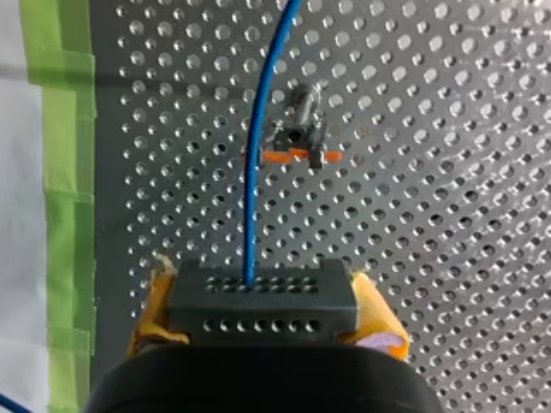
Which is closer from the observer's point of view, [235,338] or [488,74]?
[235,338]

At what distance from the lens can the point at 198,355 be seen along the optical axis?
0.08m

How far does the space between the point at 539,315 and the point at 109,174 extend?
1.131ft

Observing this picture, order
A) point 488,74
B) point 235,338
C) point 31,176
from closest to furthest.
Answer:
point 235,338, point 488,74, point 31,176

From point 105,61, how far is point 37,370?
293 mm

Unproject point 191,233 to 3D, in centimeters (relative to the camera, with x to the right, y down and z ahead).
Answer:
(-6.6, 2.1, 40.4)

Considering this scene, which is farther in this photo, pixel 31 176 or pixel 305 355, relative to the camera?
pixel 31 176

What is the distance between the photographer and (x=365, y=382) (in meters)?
0.08

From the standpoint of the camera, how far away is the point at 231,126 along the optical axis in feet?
1.22

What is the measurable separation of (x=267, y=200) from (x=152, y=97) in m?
0.11

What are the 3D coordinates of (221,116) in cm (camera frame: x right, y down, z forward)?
(-3.9, -6.5, 37.1)

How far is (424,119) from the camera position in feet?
1.18

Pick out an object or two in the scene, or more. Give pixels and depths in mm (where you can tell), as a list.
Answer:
- dark connector block (266, 288): 118 mm
- cable (255, 162)

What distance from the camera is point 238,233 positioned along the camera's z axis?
400mm

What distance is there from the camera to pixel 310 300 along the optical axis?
0.11 meters

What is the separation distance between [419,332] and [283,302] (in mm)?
331

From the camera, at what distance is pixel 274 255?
1.323 ft

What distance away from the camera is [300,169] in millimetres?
378
